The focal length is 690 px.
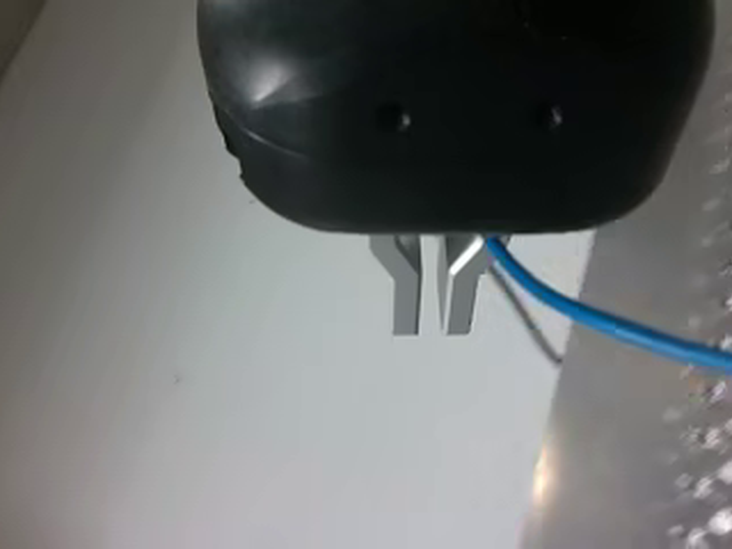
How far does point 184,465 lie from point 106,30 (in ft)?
4.596

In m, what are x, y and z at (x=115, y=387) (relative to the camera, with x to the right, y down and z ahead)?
(-0.509, 0.231, 1.418)

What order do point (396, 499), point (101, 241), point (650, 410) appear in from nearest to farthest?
point (650, 410) < point (396, 499) < point (101, 241)

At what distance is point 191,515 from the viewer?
3.953 ft

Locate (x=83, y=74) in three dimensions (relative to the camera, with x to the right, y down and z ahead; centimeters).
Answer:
(-80.5, -57.0, 202.2)

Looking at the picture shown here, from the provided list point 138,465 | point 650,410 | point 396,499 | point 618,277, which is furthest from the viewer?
point 138,465

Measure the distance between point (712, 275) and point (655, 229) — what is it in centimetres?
3.4

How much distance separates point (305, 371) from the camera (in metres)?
1.216

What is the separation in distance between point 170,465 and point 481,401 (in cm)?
59.6

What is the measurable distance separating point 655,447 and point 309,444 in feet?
3.030

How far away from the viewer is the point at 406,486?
1.051 m

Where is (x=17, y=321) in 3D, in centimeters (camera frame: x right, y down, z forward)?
(-82.4, 11.2, 166.0)

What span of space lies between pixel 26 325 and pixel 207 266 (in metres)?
0.520

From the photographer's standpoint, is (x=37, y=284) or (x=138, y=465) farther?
(x=37, y=284)

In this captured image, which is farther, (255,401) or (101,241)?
(101,241)

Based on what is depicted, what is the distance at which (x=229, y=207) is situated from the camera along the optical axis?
149.7 centimetres

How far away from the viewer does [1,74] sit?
2242 mm

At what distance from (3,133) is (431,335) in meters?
1.583

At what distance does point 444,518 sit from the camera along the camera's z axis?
100.6 cm

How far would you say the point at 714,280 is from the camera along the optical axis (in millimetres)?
299

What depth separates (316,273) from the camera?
1.301 m

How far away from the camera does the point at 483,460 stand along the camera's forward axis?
101.4cm

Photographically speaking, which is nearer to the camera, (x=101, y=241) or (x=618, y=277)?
(x=618, y=277)
